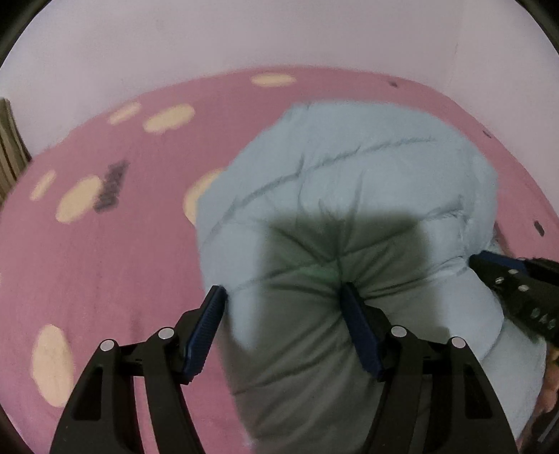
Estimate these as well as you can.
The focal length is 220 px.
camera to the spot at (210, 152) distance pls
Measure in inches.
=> roughly 10.3 inches
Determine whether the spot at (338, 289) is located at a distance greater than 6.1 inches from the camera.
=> no
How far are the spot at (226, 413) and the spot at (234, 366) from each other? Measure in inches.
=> roughly 2.1 inches
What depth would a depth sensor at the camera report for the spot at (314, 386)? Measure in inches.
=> roughly 3.2 inches
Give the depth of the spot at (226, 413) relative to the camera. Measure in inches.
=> roughly 4.1 inches
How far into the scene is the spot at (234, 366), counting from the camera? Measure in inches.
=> roughly 3.8 inches
